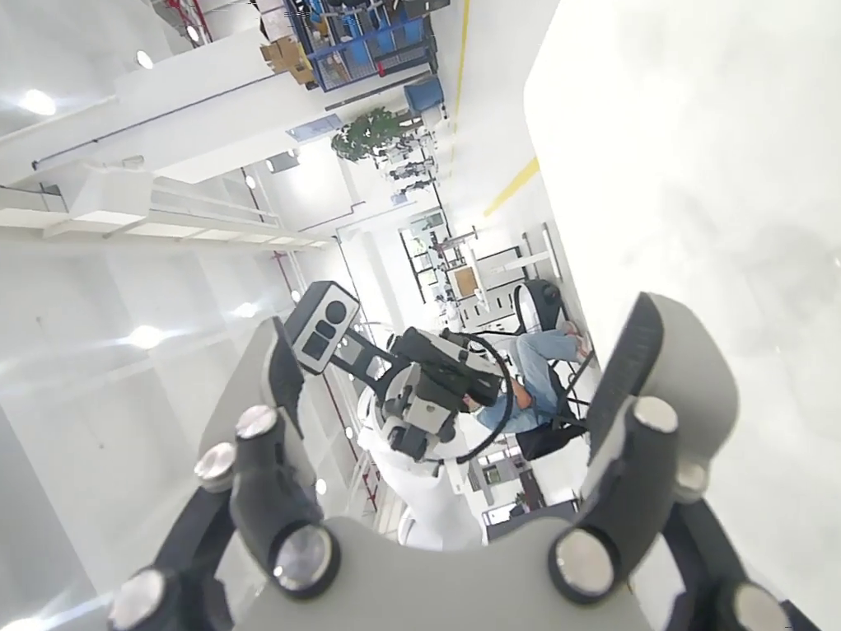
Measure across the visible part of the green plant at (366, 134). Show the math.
Actual size: about 112.8 cm
Edge pixels: (336, 152), (402, 115)
Apparent size = sqrt((402 - 336)^2 + (152 - 115)^2) = 76 px
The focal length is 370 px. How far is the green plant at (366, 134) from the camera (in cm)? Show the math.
Distance = focal length * actual size / apparent size = 370 * 112.8 / 76 = 549.2 cm
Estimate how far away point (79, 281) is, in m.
4.012
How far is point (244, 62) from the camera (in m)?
4.444
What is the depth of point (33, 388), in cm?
334.6
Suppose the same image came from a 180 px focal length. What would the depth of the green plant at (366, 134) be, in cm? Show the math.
Distance = focal length * actual size / apparent size = 180 * 112.8 / 76 = 267.2 cm
